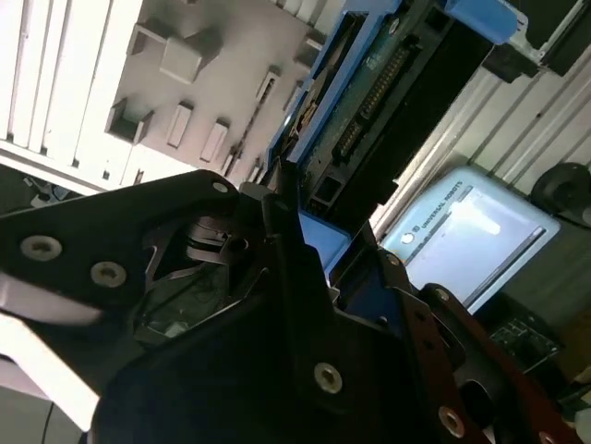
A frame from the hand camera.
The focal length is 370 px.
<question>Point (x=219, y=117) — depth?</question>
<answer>17.7 inches</answer>
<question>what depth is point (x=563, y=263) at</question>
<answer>67.0 inches</answer>
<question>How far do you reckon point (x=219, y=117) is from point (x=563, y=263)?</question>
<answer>74.0 inches</answer>
